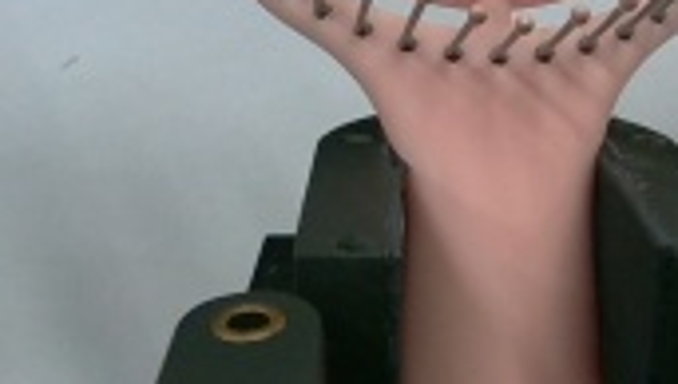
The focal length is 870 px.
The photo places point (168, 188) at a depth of 282 millimeters.
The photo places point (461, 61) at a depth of 99 millimeters.
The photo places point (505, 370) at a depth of 93 millimeters.
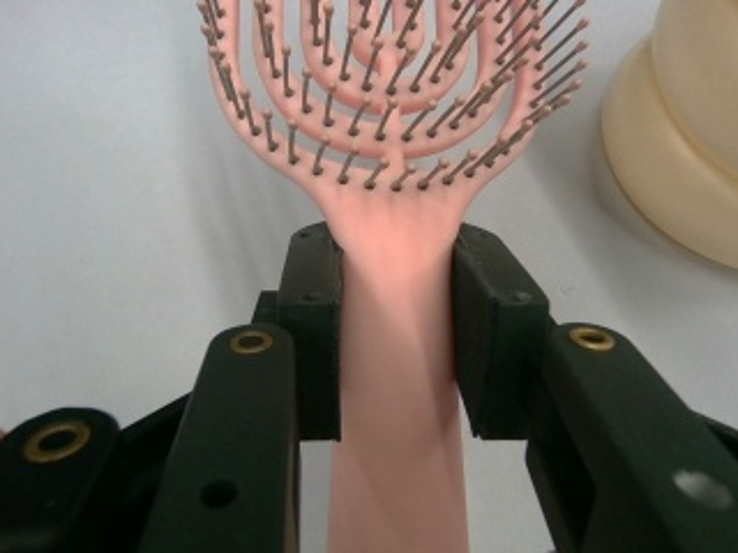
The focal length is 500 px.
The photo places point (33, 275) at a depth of 154 millimeters.
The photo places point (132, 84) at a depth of 187 millimeters.
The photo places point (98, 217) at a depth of 163 millimeters.
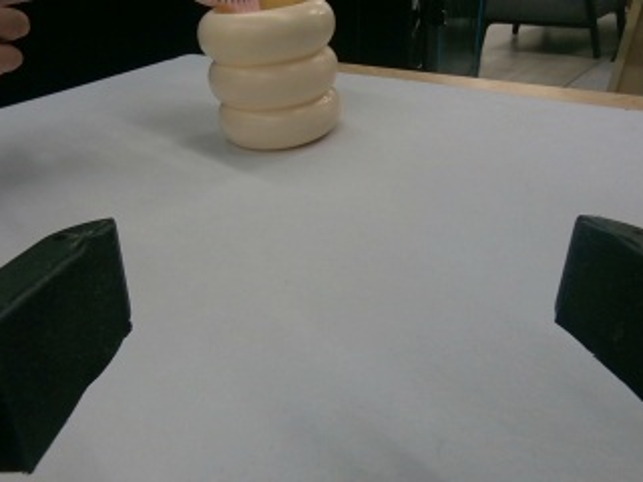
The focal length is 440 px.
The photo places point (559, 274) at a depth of 199 millimeters.
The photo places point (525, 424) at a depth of 143 millimeters.
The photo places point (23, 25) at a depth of 308 millimeters.
